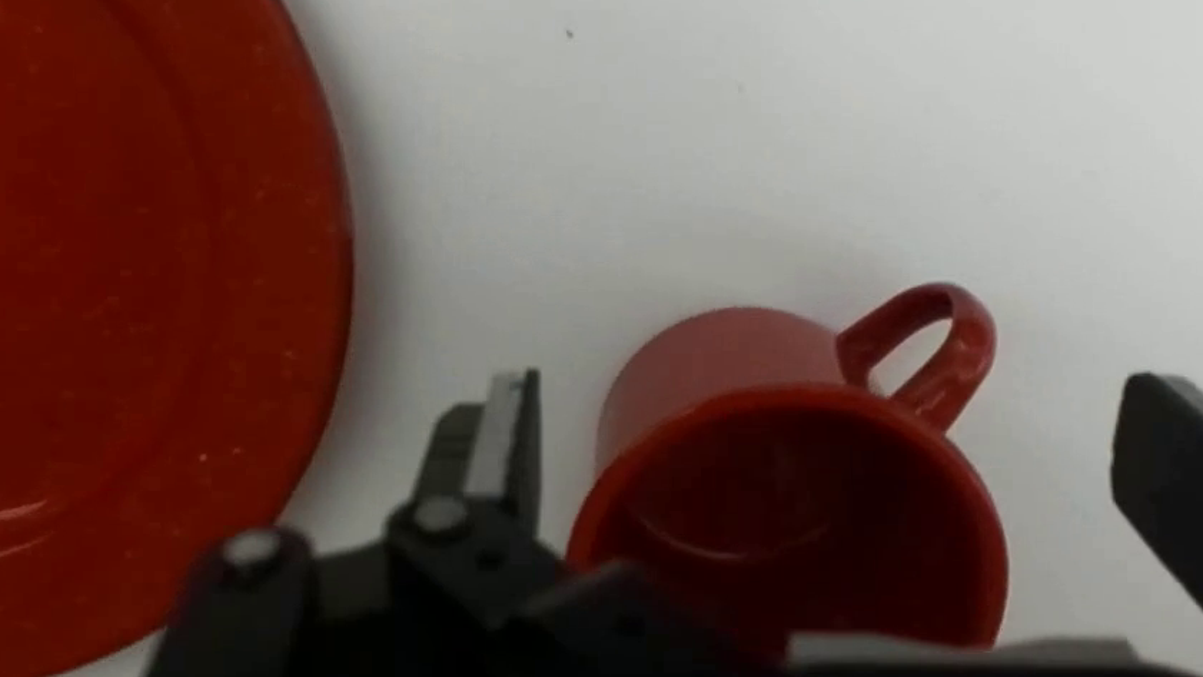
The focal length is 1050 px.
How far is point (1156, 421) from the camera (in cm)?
14.8
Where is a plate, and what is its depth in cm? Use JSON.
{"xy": [52, 209], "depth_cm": 27.6}
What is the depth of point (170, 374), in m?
0.29
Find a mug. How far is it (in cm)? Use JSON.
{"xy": [788, 481], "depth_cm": 29.9}
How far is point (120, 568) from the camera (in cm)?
28.7
